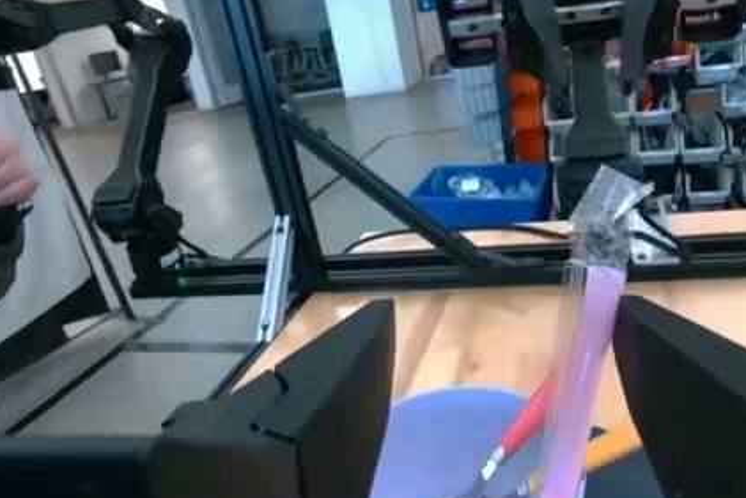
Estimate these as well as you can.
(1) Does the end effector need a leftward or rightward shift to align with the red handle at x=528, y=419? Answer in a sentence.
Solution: Relative to my fingers, the red handle at x=528, y=419 is on my right.
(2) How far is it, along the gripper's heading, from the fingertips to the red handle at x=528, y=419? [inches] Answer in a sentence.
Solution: The along-axis distance from the fingertips to the red handle at x=528, y=419 works out to 7.2 in.
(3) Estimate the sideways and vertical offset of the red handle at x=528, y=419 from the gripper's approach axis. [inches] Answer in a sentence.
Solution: In the tool frame, pointing the fingers straight at the red handle at x=528, y=419 calls for a shift of 1.5 in right and 6.9 in down.
